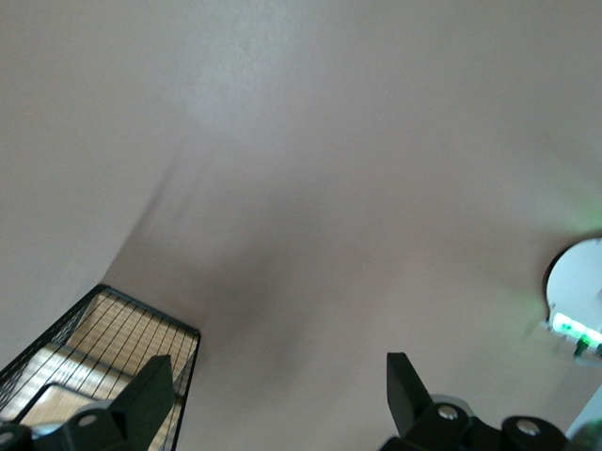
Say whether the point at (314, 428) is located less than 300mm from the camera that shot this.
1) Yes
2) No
2) No
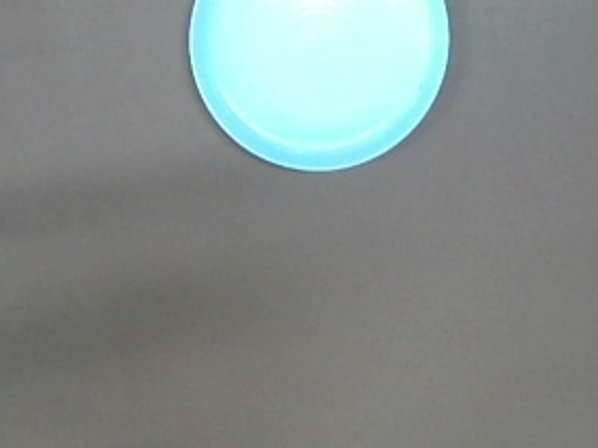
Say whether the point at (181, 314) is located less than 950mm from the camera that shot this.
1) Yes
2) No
1) Yes
